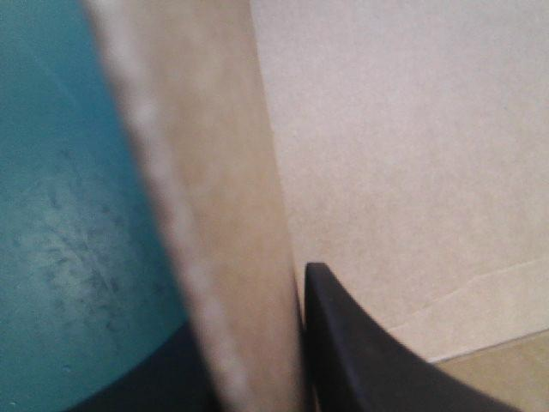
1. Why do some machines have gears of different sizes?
Gears of different sizes let a machine trade speed for turning force, or the other way round.
2. Work out how far the spot at pixel (45, 91) is from the camera's viewpoint. (in cm)
around 15.6 cm
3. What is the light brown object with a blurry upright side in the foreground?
It appears to be an open cardboard box.
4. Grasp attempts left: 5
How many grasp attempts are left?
5 grasp attempts
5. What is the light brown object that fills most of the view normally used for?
It is normally used for storing or shipping things.
6. Between the box at (403, 129) and the spot at pixel (498, 122), what's the distance, in cm?
around 3.8 cm
7. Camera distance of the box at (403, 129), in cm?
around 17.0 cm
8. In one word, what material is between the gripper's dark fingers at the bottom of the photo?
Cardboard
